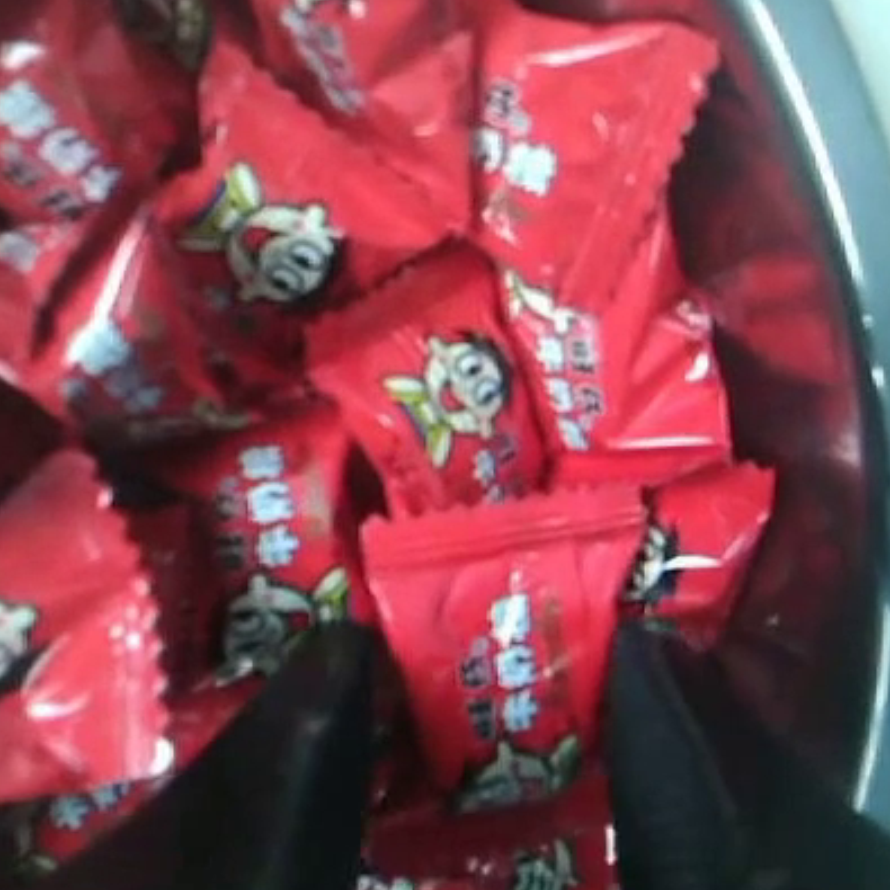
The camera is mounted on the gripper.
Q: How big is the gap between the gripper tips and the candy seen at (496, 613) in m? Digits only.
A: 0.010
